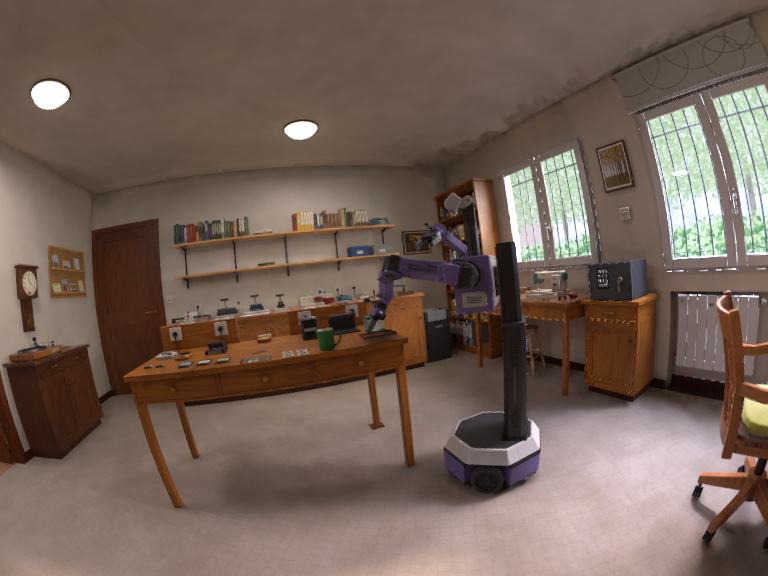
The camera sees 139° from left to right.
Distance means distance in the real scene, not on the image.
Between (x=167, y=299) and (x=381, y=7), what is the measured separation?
358.9cm

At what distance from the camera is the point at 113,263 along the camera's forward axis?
2.87m

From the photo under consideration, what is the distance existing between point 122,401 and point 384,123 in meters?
4.29

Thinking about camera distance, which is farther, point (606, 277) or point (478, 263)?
point (606, 277)

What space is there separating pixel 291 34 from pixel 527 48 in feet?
5.20

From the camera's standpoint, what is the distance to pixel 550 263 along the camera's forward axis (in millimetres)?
2825

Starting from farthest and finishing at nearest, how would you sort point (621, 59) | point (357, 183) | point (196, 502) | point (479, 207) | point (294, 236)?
point (357, 183) → point (294, 236) → point (479, 207) → point (621, 59) → point (196, 502)

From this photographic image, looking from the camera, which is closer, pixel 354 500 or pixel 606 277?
pixel 354 500

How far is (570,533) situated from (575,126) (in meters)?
2.99

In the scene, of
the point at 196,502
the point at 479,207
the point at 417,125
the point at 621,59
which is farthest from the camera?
the point at 479,207

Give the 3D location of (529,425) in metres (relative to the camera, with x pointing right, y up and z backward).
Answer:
(0.758, -0.716, -1.419)

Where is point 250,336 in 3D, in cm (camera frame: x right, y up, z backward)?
(-130.8, -47.5, -288.4)

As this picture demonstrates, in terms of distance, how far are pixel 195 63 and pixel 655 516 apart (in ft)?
11.19

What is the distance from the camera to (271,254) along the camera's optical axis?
359.3cm

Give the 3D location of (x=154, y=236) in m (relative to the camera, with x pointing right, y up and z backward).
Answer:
(-2.755, 0.618, -3.064)

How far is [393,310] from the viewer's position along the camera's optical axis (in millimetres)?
3402

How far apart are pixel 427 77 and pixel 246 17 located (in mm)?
1418

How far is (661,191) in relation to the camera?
1.60 meters

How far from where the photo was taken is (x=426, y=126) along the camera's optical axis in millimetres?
2966

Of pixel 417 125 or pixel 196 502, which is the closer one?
pixel 196 502

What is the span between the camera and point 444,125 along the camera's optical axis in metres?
2.96

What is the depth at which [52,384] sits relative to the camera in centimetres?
139.2

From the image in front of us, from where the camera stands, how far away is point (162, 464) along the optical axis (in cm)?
114.0
